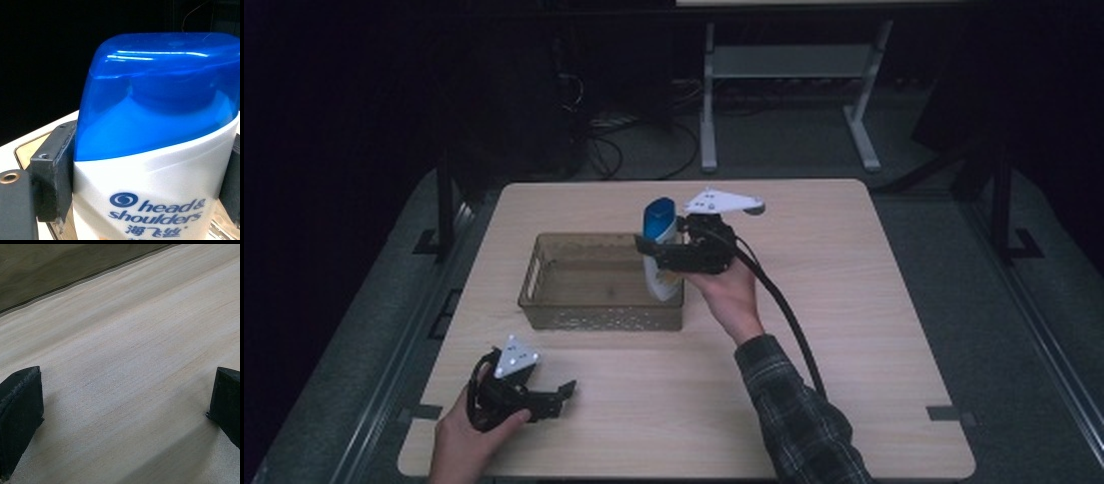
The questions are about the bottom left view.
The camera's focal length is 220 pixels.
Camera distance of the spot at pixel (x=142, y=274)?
6.1 in
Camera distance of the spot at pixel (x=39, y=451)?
3.9 in
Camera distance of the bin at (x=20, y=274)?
4.7 in
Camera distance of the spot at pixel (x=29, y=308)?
5.4 in
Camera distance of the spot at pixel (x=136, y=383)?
4.6 in
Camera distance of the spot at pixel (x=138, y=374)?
4.7 in
